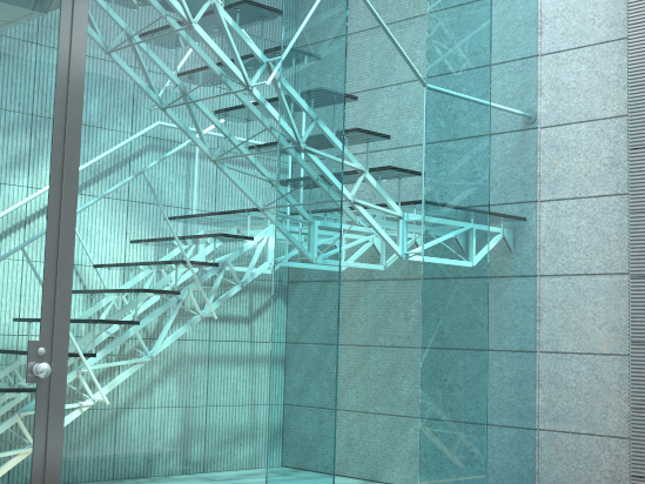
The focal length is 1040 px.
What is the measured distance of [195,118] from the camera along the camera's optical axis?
13.2 ft

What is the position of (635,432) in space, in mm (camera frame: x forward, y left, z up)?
(4934, -1463, -893)

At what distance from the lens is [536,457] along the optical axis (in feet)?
18.1

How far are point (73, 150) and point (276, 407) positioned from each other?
52.1 inches

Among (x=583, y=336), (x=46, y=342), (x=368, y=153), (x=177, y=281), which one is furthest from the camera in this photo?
(x=583, y=336)

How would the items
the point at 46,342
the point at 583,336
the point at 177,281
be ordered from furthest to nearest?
the point at 583,336
the point at 177,281
the point at 46,342

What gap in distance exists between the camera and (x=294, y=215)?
422cm

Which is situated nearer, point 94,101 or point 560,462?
point 94,101

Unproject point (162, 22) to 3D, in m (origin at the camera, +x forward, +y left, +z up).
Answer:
(3.94, 0.61, 0.84)

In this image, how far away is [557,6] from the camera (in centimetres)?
566

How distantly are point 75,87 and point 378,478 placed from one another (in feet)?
7.21

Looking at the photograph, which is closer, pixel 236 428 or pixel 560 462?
pixel 236 428

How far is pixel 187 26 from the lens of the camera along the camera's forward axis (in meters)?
4.02

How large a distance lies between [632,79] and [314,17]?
1778mm

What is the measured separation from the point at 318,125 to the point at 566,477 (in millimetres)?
2422

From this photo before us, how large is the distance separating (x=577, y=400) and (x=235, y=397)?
2083 millimetres

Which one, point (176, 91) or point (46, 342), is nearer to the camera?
point (46, 342)

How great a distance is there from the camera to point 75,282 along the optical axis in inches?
143

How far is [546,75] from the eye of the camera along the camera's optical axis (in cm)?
567

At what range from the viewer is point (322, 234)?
4090mm

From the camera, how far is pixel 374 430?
4654 mm

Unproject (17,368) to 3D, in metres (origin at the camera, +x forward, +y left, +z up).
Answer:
(3.46, 1.02, -0.42)

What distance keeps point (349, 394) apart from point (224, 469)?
0.74 meters
